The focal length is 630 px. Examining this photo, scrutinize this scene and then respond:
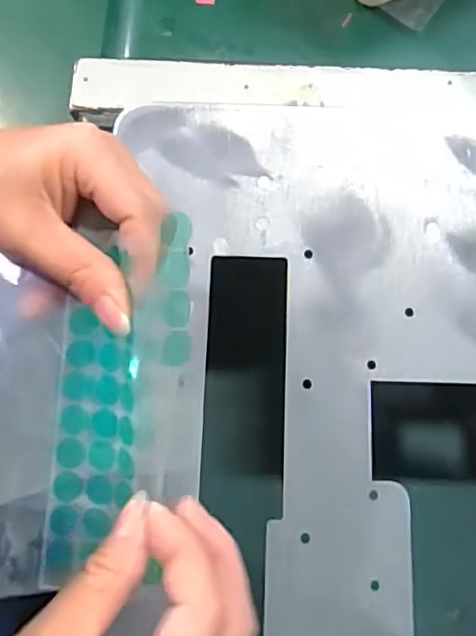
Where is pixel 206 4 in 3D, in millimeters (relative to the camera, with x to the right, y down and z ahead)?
(-28, -270, 501)

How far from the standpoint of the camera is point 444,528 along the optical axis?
47.1cm

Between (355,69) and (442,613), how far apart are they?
0.397 m

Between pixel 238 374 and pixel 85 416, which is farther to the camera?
pixel 238 374

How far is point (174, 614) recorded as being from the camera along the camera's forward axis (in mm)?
230

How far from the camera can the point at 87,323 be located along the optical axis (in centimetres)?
26.3

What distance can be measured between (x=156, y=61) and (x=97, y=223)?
0.288m

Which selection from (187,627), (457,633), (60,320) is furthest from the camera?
(457,633)

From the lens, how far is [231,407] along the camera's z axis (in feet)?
1.581

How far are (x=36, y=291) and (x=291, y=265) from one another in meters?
0.142

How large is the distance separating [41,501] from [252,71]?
354 mm

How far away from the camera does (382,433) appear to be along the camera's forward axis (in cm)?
47.6

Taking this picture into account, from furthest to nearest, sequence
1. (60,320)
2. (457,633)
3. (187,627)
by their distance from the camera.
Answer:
(457,633) → (60,320) → (187,627)

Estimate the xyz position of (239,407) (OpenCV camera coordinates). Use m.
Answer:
(0.002, 0.058, 0.481)

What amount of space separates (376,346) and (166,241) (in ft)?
0.463

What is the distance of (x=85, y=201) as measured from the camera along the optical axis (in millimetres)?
250

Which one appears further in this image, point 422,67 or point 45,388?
point 422,67

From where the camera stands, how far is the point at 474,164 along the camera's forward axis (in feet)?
1.138

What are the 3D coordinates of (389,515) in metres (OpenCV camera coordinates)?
(0.076, 0.093, 0.340)

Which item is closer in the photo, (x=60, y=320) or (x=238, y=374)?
(x=60, y=320)

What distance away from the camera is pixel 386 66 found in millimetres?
481

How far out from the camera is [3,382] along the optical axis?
0.875ft

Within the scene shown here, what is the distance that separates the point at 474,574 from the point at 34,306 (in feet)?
1.200
